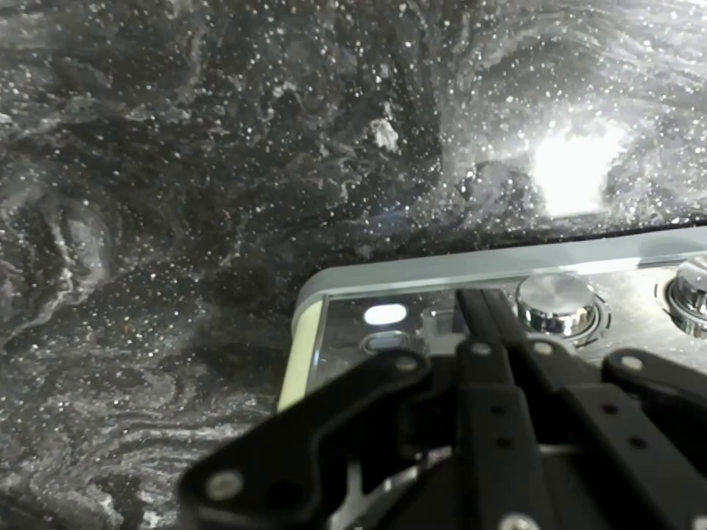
The distance from the camera to the white indicator light at x=384, y=314 is 0.208 m.
Seen from the camera, of pixel x=152, y=435 and pixel x=674, y=191 the further one is pixel x=152, y=435.
The white indicator light at x=384, y=314 and pixel x=185, y=224 sit about 0.101 m from each other.
Comparing pixel x=514, y=242 with pixel x=429, y=27, the object at greater depth is pixel x=514, y=242.
From the viewpoint of this photo, pixel x=185, y=224 is 0.243 m away.
Of the two, pixel x=394, y=149 and pixel x=371, y=366, the one nearest the camera is pixel x=371, y=366.
Going straight from pixel x=514, y=242 to pixel x=152, y=435 covers 0.234 m.
